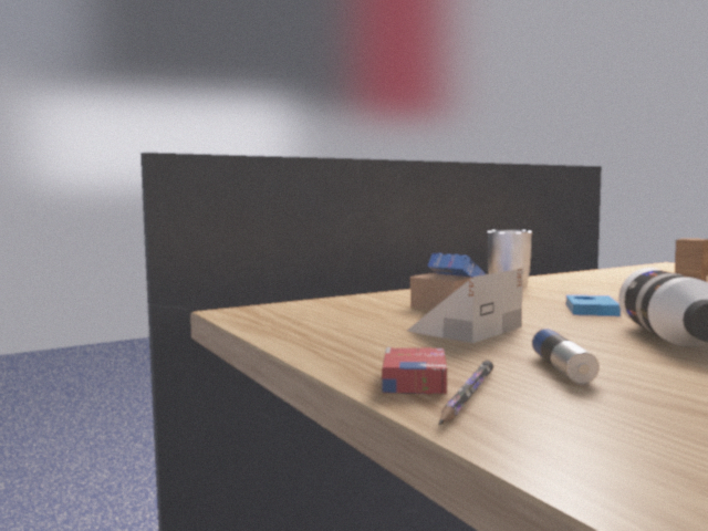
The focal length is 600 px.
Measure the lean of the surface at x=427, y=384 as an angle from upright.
0°

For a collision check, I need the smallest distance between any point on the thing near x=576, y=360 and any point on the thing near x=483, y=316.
6 cm

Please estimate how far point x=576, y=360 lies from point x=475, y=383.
7 cm

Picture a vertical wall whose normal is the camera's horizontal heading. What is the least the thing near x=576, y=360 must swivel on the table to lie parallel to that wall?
89°

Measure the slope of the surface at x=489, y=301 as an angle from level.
90°

